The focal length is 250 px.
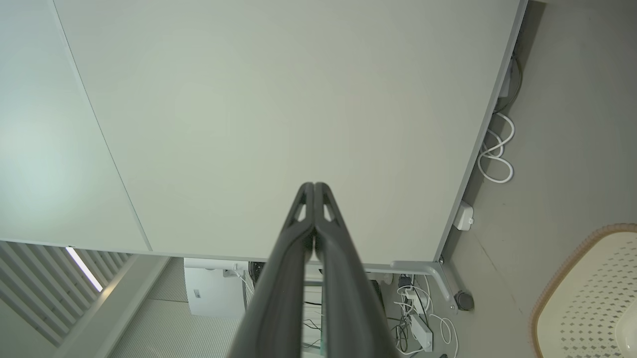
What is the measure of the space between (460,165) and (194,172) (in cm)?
85.0

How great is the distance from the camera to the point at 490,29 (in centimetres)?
56.2

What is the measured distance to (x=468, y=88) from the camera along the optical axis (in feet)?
2.07

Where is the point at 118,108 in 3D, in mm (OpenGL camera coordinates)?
(-577, 203, -686)

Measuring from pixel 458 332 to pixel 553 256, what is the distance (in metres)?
0.56

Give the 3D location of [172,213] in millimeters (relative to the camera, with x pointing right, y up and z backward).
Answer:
(-538, -131, -894)

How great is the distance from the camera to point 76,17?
1.851ft

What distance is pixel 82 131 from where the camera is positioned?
0.72 meters

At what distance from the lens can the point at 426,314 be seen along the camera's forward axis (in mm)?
1192

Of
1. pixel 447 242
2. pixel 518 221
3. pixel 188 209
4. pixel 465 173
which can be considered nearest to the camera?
pixel 518 221

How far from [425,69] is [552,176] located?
1.279 feet

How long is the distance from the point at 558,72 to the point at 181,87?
92.5 centimetres

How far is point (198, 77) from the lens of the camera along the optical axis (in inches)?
25.26

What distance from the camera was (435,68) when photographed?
2.008 ft

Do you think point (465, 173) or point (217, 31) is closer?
point (217, 31)

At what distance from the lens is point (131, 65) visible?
2.050 feet

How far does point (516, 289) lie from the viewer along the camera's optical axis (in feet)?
2.08

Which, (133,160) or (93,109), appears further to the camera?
(133,160)

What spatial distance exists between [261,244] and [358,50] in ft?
2.48

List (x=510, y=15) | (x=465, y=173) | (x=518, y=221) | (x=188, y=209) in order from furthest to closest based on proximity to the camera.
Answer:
(x=188, y=209) → (x=465, y=173) → (x=518, y=221) → (x=510, y=15)

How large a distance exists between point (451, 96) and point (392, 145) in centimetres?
20.1

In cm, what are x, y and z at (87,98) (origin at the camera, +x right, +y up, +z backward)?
(-66.7, 23.0, -67.4)
